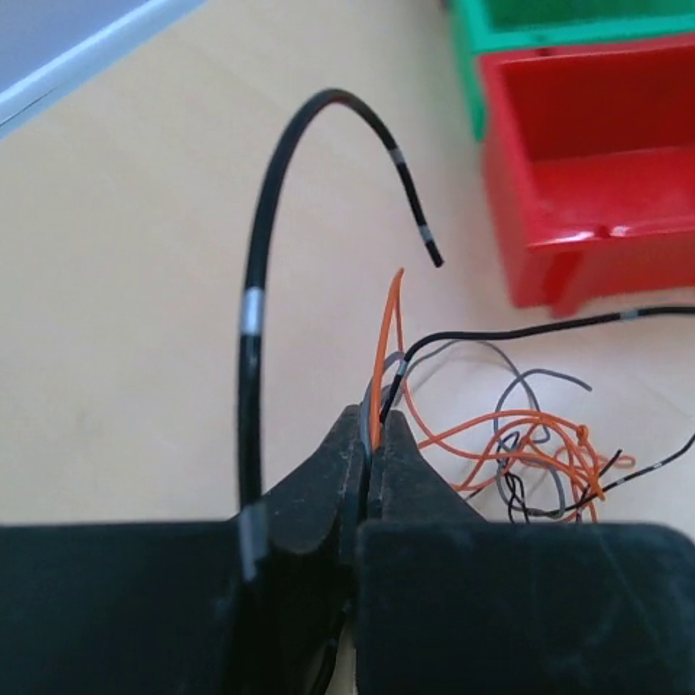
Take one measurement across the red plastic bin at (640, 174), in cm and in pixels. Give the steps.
Physical size ≈ 12.5 cm
Edges: (641, 40), (669, 286)
Apparent size = √((669 - 641)² + (286 - 40)²) = 248 px
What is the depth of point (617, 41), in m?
0.29
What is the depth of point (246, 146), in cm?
36.3
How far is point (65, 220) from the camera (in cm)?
34.3
